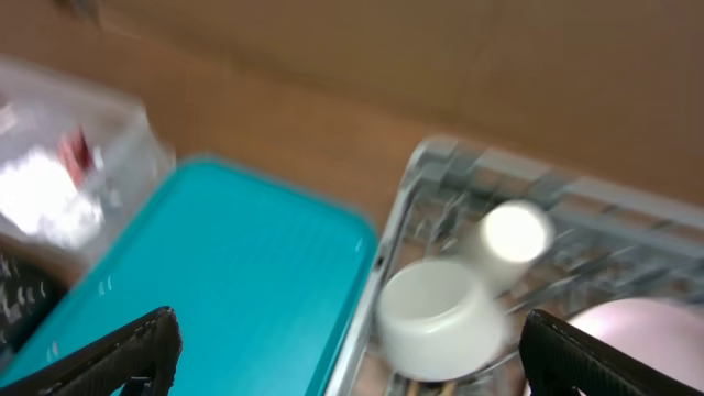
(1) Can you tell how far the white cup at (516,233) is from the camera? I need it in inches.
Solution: I'd estimate 12.6 in.
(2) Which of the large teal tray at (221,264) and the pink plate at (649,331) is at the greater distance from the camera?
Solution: That's the large teal tray.
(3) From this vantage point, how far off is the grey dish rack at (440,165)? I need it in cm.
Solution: 41.0 cm from the camera.
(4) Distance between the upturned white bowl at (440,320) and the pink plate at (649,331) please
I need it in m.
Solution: approx 0.160 m
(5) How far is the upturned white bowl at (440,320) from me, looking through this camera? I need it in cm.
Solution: Around 28.0 cm.
